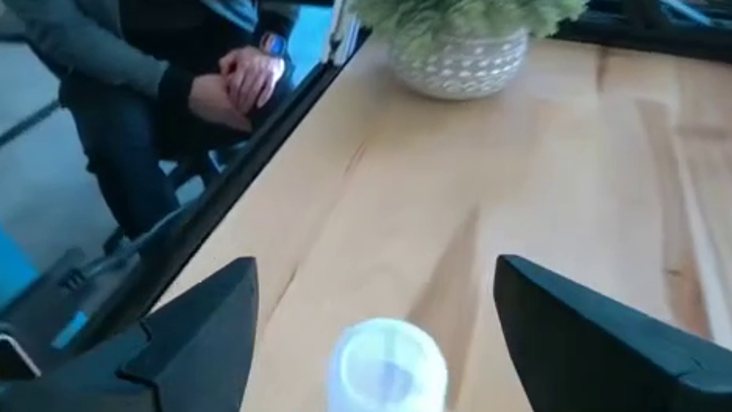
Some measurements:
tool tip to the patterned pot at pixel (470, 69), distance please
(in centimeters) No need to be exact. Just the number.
24

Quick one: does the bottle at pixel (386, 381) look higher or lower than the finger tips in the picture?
lower

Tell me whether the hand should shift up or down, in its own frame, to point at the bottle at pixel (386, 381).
down

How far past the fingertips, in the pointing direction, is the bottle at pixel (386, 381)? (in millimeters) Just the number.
9

